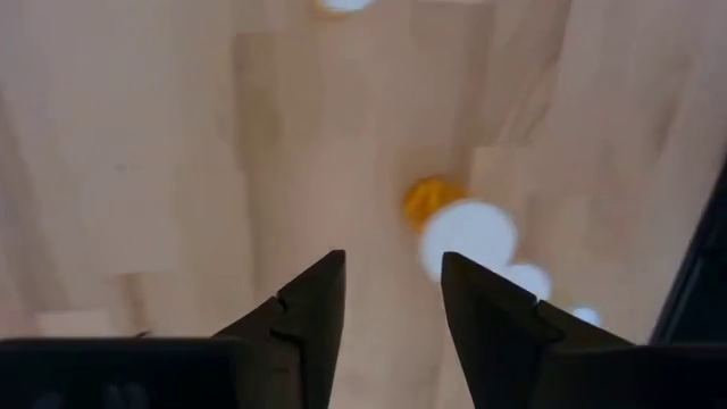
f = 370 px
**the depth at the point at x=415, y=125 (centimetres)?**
The z-distance from the camera to the point at x=415, y=125 is 22.0 centimetres.

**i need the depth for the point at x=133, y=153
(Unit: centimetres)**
The camera sees the point at x=133, y=153 at a depth of 19.9 centimetres.

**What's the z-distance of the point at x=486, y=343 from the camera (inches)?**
The point at x=486, y=343 appears at a camera distance of 3.0 inches.

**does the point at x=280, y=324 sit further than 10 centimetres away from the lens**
no

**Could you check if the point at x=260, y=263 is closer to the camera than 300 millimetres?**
yes

